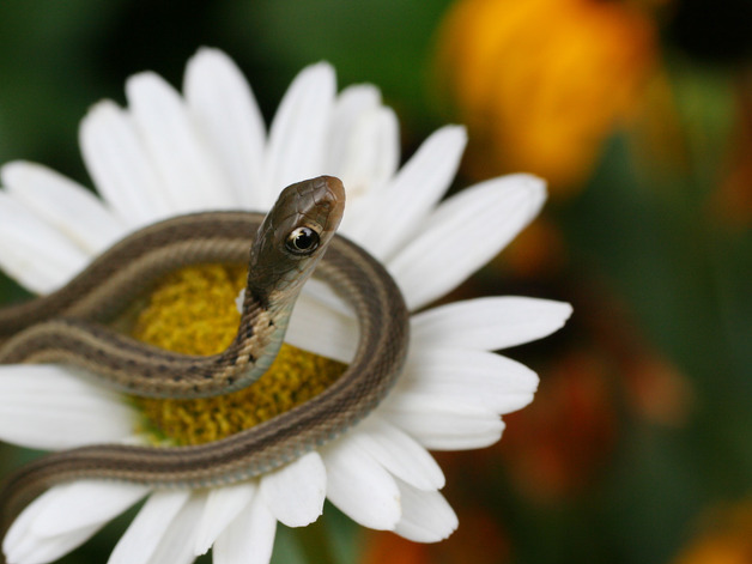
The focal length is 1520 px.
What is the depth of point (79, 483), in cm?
16.4
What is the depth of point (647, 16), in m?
0.223
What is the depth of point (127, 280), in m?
0.181
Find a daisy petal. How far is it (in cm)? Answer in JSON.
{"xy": [41, 406], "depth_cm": 17.1}
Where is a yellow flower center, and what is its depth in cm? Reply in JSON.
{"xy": [208, 332], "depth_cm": 17.7}
